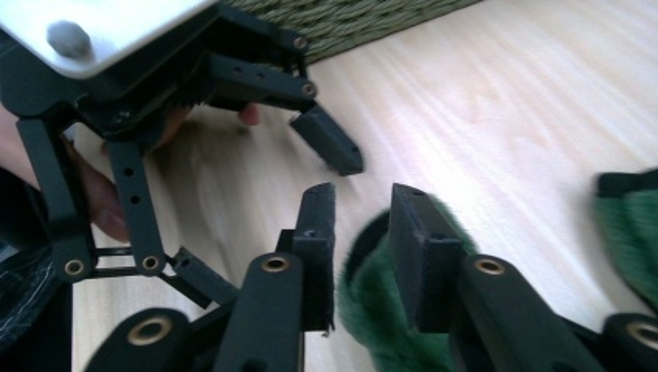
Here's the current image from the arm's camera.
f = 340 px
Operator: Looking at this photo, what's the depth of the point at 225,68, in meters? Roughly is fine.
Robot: ~0.14 meters.
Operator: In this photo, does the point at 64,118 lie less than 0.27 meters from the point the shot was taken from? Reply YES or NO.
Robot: YES.
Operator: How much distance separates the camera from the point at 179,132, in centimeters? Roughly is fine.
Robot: ~23 centimeters.
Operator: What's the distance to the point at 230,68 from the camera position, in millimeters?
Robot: ~143 millimeters.
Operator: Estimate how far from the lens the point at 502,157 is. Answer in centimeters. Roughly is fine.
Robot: ~18 centimeters.
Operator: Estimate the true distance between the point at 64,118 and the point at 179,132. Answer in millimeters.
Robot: ~108 millimeters.
